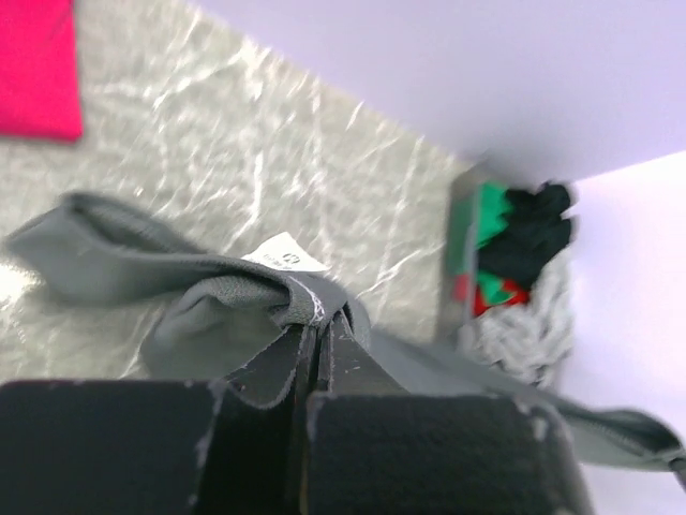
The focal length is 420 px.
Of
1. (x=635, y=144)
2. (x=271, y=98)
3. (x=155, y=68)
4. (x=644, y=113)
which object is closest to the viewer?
(x=155, y=68)

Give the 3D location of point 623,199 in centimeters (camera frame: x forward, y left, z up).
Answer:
(82.6, -56.0, 12.1)

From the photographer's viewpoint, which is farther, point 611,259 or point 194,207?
point 611,259

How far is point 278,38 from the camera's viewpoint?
60.0 centimetres

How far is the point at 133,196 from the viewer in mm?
473

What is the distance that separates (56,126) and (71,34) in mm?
103

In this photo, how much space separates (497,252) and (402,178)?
21.3cm

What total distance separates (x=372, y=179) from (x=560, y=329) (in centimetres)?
47.1

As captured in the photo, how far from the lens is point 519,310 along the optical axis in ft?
2.650

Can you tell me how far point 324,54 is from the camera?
621 millimetres

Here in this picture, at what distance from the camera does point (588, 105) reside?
0.662 meters

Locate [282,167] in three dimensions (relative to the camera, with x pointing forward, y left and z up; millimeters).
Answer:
(600, 84, 132)

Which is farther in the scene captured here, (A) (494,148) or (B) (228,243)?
(A) (494,148)

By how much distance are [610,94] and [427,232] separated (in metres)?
0.351

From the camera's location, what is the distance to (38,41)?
0.408 m

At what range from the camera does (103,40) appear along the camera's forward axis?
1.562 feet

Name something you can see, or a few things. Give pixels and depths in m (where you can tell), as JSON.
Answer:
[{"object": "white label", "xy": [284, 258], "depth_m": 0.576}, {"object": "pinched fabric", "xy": [220, 306]}]

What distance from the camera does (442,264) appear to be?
78.4 centimetres
